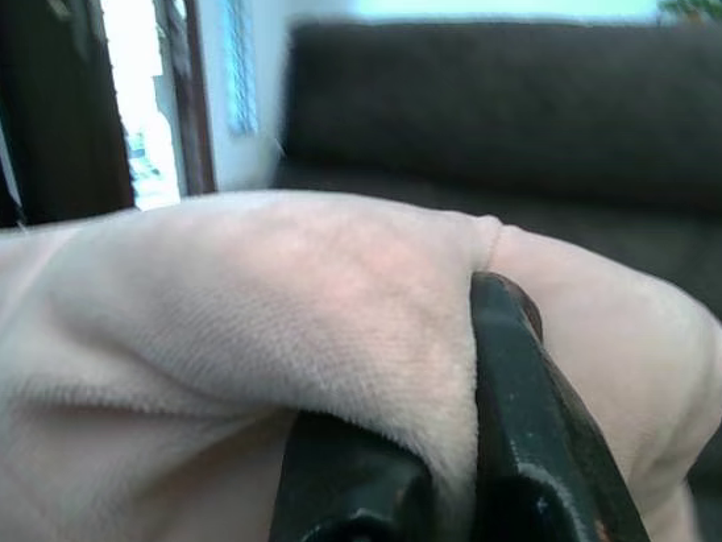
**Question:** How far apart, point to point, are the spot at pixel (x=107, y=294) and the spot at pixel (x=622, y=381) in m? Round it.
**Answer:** 0.08 metres

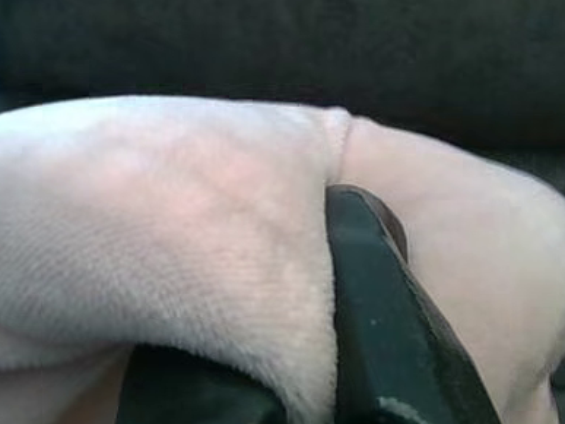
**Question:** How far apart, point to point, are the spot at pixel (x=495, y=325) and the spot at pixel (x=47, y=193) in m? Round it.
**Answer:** 0.06 metres

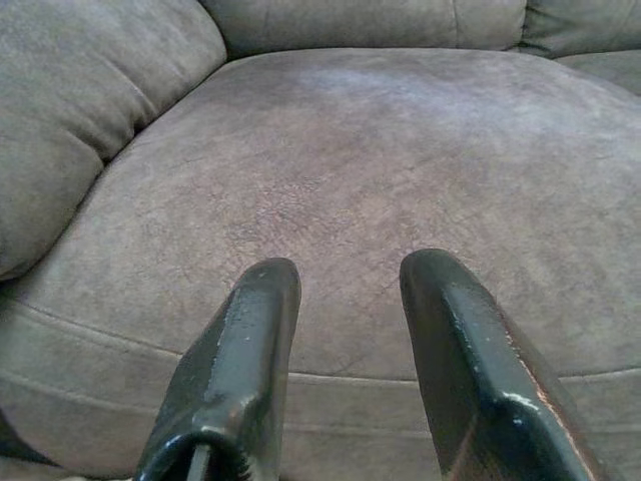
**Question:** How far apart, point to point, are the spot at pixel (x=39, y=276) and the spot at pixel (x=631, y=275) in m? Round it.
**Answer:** 0.34 metres

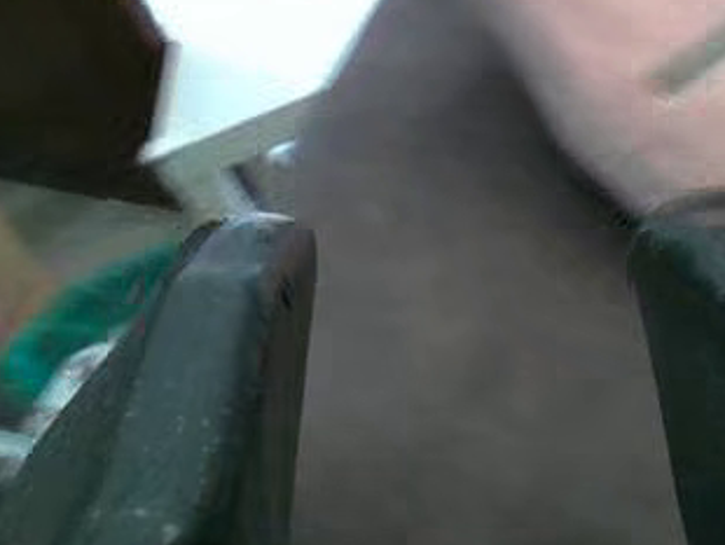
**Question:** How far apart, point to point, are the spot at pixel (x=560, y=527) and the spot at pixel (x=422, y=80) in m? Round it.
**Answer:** 0.26 metres

